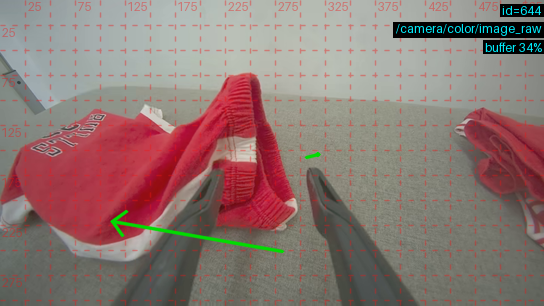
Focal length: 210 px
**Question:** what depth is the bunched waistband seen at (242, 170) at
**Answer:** 5.4 inches

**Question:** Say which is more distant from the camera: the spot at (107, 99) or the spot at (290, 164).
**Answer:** the spot at (107, 99)

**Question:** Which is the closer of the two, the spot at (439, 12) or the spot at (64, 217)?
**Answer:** the spot at (64, 217)

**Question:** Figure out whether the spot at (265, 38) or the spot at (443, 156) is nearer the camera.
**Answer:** the spot at (443, 156)

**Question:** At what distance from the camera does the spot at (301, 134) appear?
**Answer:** 10.0 inches

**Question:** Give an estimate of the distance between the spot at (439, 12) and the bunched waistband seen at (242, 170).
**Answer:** 18.5 inches

